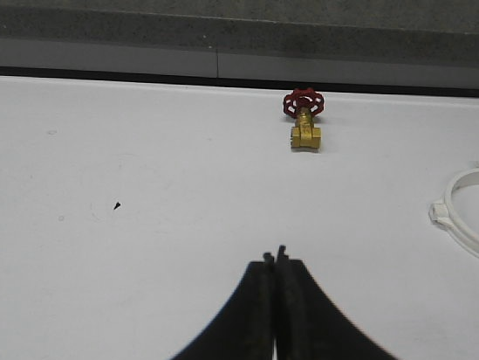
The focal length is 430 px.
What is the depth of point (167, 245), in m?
0.403
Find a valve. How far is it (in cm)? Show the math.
Location: (302, 104)
Edge pixels: (303, 90), (303, 148)
Span in the image = 148 − 90 = 58 px
True span ≈ 7.3 cm
Depth = focal length × true span ÷ span in the image = 430 × 7.3 ÷ 58 = 54.1 cm
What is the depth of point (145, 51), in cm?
56.8
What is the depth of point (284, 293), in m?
0.102
